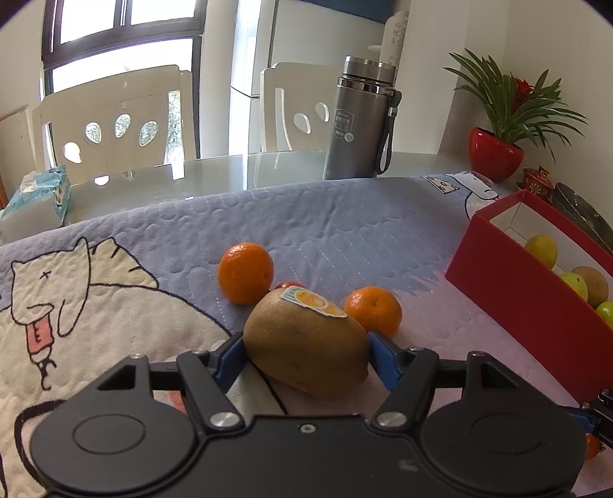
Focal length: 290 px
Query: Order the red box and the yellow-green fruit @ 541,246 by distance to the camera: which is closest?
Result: The red box
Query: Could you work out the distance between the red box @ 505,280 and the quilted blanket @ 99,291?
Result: Approximately 30.6 centimetres
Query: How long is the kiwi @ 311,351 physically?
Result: Approximately 6.0 centimetres
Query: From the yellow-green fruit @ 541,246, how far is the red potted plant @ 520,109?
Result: Approximately 44.8 centimetres
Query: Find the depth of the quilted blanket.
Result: Approximately 16.8 centimetres
